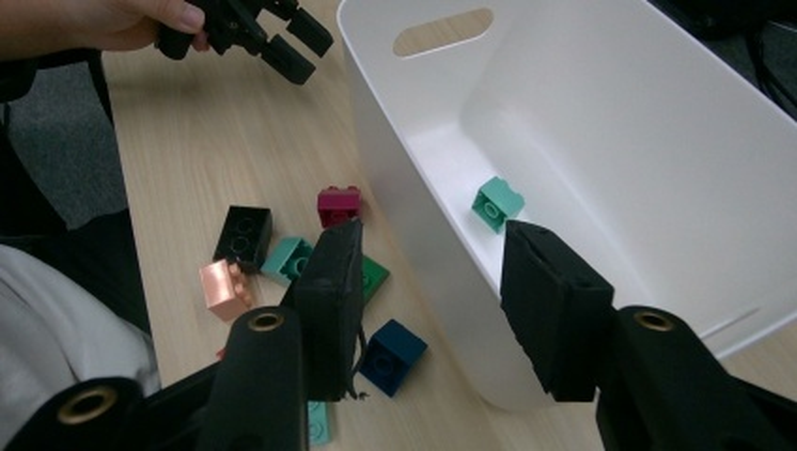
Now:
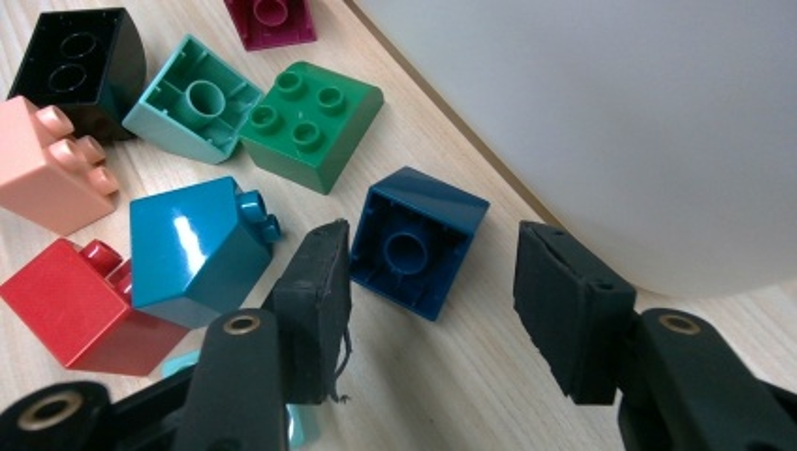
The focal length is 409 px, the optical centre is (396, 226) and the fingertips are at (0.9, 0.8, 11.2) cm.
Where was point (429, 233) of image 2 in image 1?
[394, 359]
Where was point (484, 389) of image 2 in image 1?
[409, 435]
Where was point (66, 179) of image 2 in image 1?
[238, 301]
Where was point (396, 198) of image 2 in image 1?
[381, 341]
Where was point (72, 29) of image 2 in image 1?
[243, 215]
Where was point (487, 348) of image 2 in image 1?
[415, 414]
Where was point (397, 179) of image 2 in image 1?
[386, 329]
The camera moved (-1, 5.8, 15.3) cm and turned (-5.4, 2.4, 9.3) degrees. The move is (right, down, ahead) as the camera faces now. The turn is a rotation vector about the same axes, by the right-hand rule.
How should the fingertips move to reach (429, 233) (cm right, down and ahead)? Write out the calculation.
Same point in image 1: (394, 359)
Lens distortion: small
Without the rotation = (394, 359) rotated by (5.4, -2.4, -9.3) degrees = (395, 318)
Disparity in y = 318 - 233 = 85 px
Pixels from centre = 318 - 226 = 92 px
Depth = (focal length * move down - pixels from centre * move ahead) / disparity = (409 * 5.8 - 92 * 15.3) / 85 = (2372.2 - 1407.6) / 85 = 964.6 / 85 = 11.3 cm
Right of the camera = (x - centre x) * depth / focal length = (429 - 396) * 11.3 / 409 = 0.9 cm
Down from the camera = (y - centre y) * depth / focal length = (233 - 226) * 11.3 / 409 = 0.2 cm
From the fingertips = (right, down, depth) - fingertips = (0.9, 0.2, 11.3) - (0.9, 0.8, 11.2) = (0.0, -0.6, 0.1) cm
Would the fingertips close on that exact spot? yes
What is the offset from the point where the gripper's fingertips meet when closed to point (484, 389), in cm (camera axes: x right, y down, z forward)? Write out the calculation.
Same point in image 1: (409, 435)
Lens distortion: small
Without the rotation = (409, 435) rotated by (5.4, -2.4, -9.3) degrees = (421, 385)
Disparity in x = 421 - 484 = -63 px
Pixels from centre = 421 - 396 = 25 px
Depth = (focal length * move right - pixels from centre * move ahead) / disparity = (409 * (-1) - 25 * 15.3) / (-63) = (-409 - 382.5) / (-63) = -791.5 / (-63) = 12.6 cm
Right of the camera = (x - centre x) * depth / focal length = (484 - 396) * 12.6 / 409 = 2.7 cm
Down from the camera = (y - centre y) * depth / focal length = (389 - 226) * 12.6 / 409 = 5.0 cm
From the fingertips = (right, down, depth) - fingertips = (2.7, 5.0, 12.6) - (0.9, 0.8, 11.2) = (1.8, 4.2, 1.4) cm
Would the fingertips close on that exact spot? no
